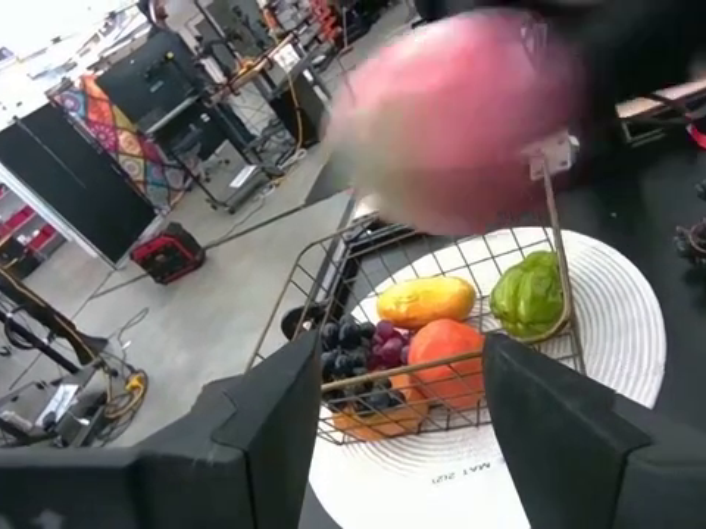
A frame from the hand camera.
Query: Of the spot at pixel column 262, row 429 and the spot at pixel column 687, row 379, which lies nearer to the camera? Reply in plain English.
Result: Between the spot at pixel column 262, row 429 and the spot at pixel column 687, row 379, the one more in the foreground is the spot at pixel column 262, row 429.
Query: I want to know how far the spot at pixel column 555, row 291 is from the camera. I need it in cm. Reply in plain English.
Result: From the viewpoint of this photo, the spot at pixel column 555, row 291 is 39.5 centimetres away.
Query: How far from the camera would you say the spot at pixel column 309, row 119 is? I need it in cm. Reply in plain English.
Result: The distance between the camera and the spot at pixel column 309, row 119 comes out to 434.5 centimetres.
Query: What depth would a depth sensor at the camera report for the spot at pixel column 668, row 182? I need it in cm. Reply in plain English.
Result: From where the picture was taken, the spot at pixel column 668, row 182 is about 47.8 centimetres away.
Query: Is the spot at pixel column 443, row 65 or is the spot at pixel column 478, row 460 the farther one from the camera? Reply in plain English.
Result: Comparing the spot at pixel column 478, row 460 and the spot at pixel column 443, row 65, the more distant object is the spot at pixel column 478, row 460.
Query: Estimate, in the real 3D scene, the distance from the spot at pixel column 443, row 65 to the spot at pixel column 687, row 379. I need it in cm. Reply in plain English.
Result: Taking depth into account, the spot at pixel column 443, row 65 and the spot at pixel column 687, row 379 are 31.1 centimetres apart.
